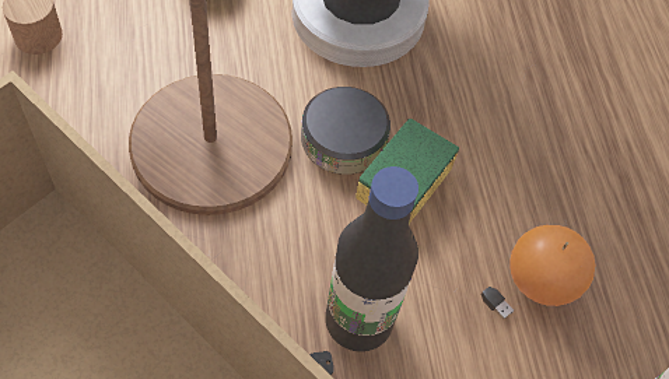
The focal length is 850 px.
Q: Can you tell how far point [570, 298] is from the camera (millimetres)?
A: Approximately 731 millimetres
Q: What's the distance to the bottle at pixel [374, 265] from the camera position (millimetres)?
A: Approximately 599 millimetres
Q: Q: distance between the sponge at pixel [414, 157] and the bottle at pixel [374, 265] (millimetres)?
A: Approximately 214 millimetres
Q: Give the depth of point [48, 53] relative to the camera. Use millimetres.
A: Approximately 868 millimetres
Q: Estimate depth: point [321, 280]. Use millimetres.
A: Approximately 762 millimetres
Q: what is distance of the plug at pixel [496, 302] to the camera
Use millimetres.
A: Approximately 754 millimetres
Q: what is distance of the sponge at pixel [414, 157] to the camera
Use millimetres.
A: Approximately 791 millimetres
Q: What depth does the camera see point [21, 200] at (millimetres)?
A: Approximately 755 millimetres
